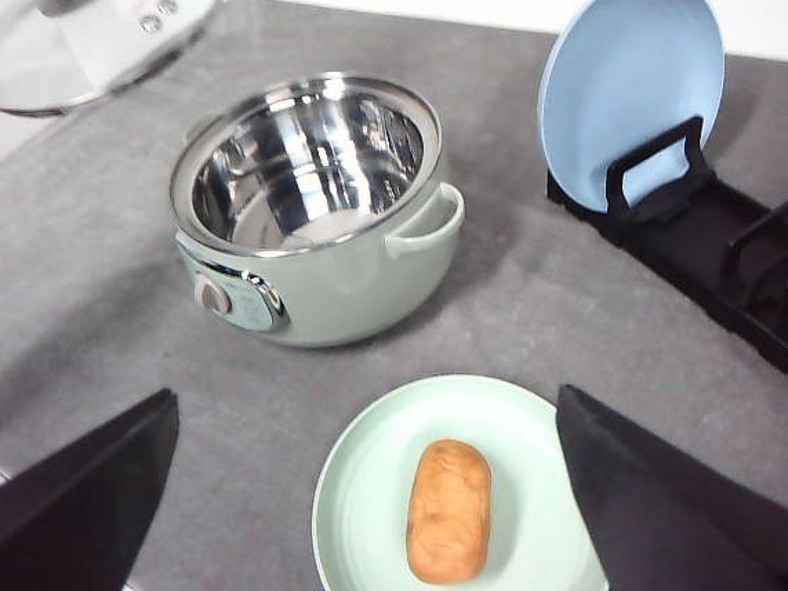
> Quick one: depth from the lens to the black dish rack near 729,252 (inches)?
18.3in
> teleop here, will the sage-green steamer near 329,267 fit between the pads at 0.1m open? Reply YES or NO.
NO
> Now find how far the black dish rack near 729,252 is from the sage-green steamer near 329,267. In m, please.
0.297m
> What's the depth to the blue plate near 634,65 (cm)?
55.7cm
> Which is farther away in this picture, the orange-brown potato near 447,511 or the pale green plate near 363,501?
The pale green plate
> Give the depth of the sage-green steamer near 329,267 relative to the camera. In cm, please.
46.2cm
